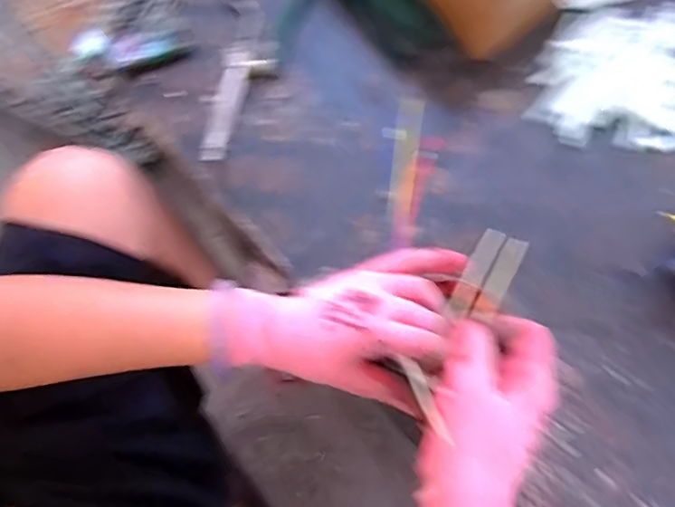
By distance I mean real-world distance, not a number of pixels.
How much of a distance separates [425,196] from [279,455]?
64.1 cm

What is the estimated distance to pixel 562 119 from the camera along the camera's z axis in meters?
0.452

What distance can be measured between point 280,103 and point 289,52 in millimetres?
52

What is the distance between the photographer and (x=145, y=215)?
461 millimetres

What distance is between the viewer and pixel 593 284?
42.0cm

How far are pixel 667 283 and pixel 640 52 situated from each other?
0.673 feet

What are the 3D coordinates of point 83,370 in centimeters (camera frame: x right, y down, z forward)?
(-17.4, 8.1, 36.1)

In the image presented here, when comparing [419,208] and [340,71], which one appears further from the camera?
[340,71]

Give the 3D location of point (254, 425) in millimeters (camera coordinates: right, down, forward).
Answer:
(-144, 299, 915)

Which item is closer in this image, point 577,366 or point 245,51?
point 577,366

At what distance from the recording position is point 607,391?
1.276 ft

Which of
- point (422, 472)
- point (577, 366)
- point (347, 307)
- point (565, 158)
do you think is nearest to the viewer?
point (422, 472)

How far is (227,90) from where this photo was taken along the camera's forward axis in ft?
1.489

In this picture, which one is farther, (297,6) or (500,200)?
(297,6)

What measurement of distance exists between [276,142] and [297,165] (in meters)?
0.027

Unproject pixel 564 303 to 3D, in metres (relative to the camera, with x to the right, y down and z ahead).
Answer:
(0.180, 0.040, 0.416)

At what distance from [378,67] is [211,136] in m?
0.160

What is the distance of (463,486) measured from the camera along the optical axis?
0.268 meters

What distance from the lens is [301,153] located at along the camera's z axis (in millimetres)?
447

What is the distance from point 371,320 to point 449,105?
0.731 ft

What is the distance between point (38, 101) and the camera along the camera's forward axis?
0.975 meters

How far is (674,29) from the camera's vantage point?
0.465 meters

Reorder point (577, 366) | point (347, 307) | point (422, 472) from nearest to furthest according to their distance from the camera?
point (422, 472) → point (347, 307) → point (577, 366)
